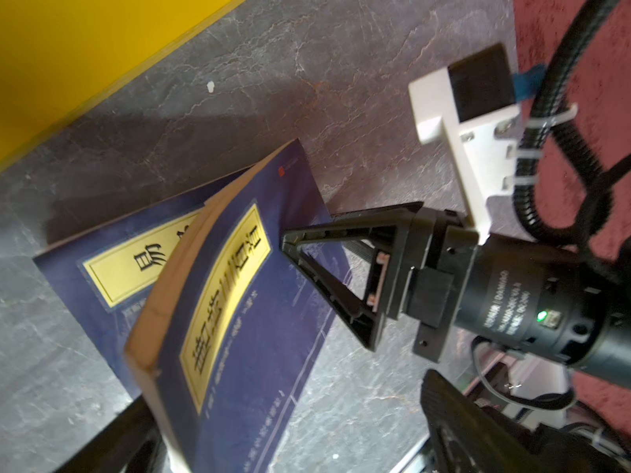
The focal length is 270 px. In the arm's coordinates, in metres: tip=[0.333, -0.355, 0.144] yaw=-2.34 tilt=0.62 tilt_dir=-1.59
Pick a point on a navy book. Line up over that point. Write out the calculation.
Navy book: pixel (101, 268)
Going straight down, the gripper lands at: (253, 337)
Gap right in the image ≈ -0.072 m
Gap up in the image ≈ 0.028 m
Image right, in the arm's axes = (cos(yaw), sin(yaw)) = (cos(-2.34), sin(-2.34)) = (-0.696, -0.718)
Image up, in the arm's axes = (-sin(yaw), cos(yaw)) = (0.718, -0.696)
Move = gap right × image right + gap up × image up = -0.072 × (-0.696, -0.718) + 0.028 × (0.718, -0.696) = (0.070, 0.032) m
Target = tip + move = (0.333, -0.355) + (0.070, 0.032) = (0.403, -0.323) m
Length of the move = √(0.070² + 0.032²) = 0.077 m
Lined up already (within 0.02 m)? 0.077 ≥ 0.02, so no
